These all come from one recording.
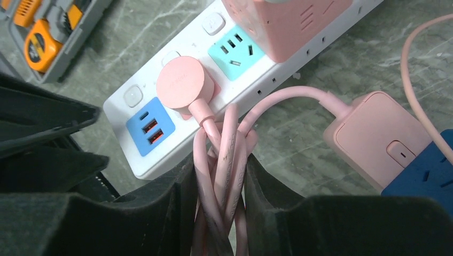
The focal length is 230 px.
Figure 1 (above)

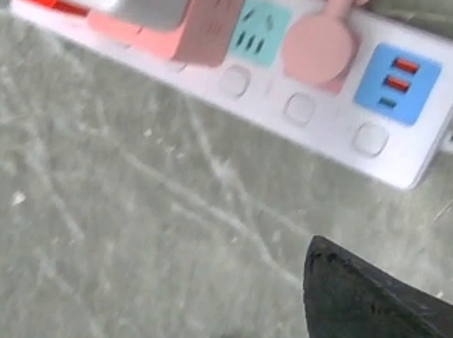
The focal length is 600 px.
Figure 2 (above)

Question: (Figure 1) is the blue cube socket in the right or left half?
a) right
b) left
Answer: b

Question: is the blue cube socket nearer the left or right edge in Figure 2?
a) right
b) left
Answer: a

